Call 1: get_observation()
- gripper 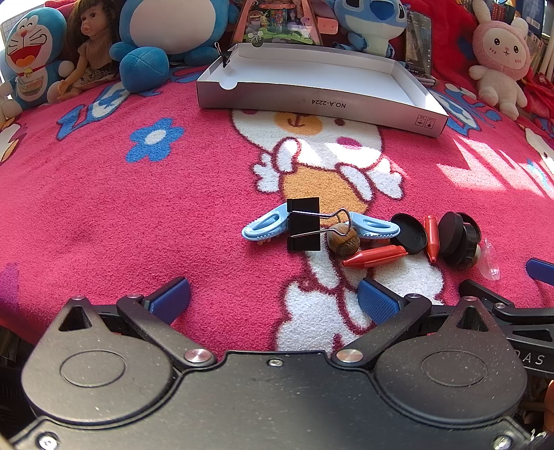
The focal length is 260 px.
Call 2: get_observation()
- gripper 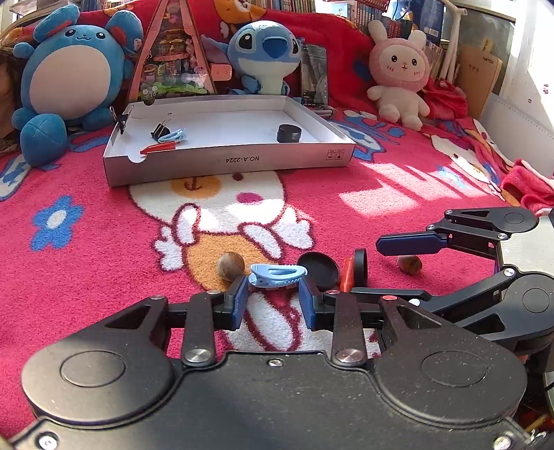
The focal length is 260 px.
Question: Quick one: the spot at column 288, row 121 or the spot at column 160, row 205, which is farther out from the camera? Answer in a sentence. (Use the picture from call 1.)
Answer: Given the spot at column 160, row 205 and the spot at column 288, row 121, the farther one from the lens is the spot at column 288, row 121.

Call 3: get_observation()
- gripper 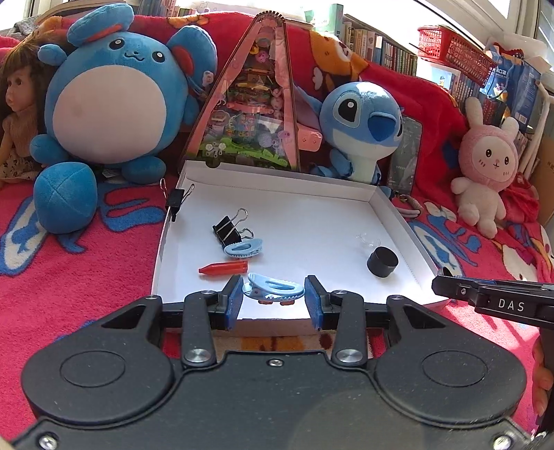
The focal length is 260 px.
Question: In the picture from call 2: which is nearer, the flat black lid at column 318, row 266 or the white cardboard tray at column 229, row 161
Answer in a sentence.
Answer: Out of the flat black lid at column 318, row 266 and the white cardboard tray at column 229, row 161, closest to the camera is the flat black lid.

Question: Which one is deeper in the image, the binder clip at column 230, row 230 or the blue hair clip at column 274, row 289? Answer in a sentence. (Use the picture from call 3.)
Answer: From the camera's viewpoint, the farther of the blue hair clip at column 274, row 289 and the binder clip at column 230, row 230 is the binder clip.

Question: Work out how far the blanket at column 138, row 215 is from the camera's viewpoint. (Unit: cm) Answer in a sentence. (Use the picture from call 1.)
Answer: Measured from the camera, the blanket at column 138, row 215 is 17.6 cm away.

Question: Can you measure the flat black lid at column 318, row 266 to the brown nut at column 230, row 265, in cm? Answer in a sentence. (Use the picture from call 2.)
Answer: The Euclidean distance from the flat black lid at column 318, row 266 to the brown nut at column 230, row 265 measures 6.5 cm.

